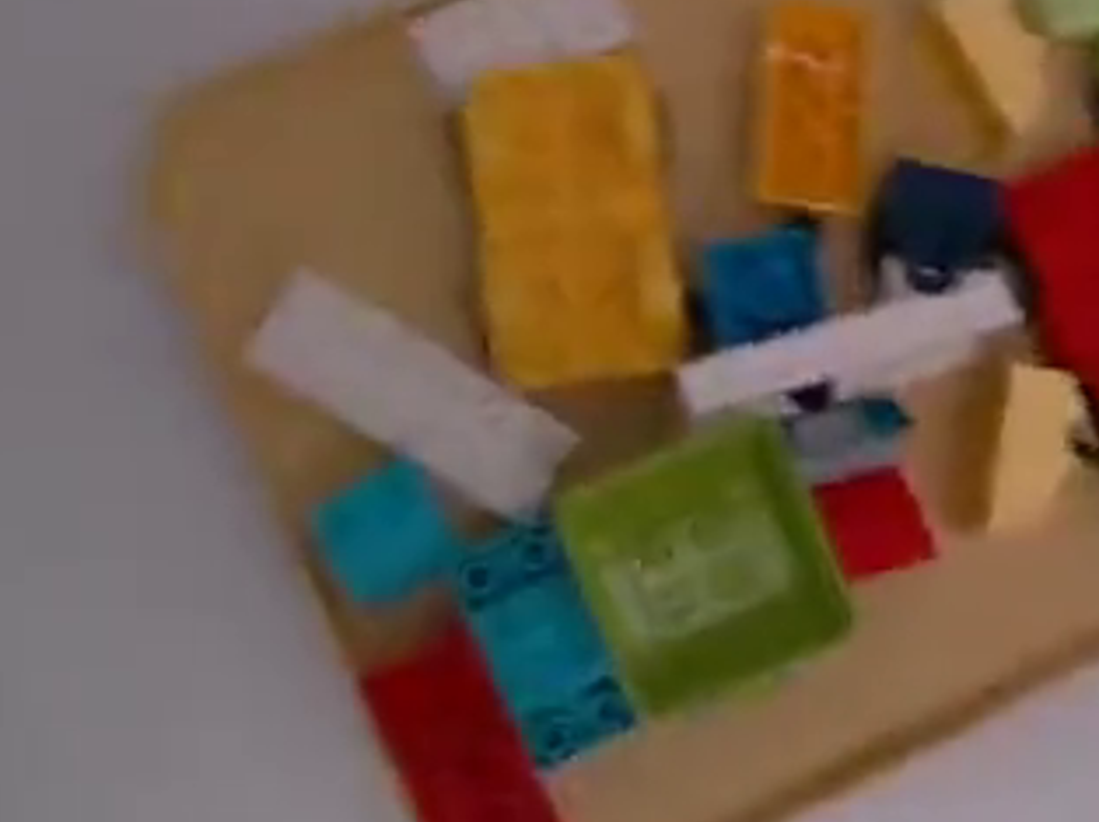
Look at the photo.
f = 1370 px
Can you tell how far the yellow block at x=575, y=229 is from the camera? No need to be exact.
Roughly 0.39 meters
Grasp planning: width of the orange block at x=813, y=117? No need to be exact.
Roughly 0.04 meters
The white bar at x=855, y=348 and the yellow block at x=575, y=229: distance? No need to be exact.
Roughly 0.09 meters
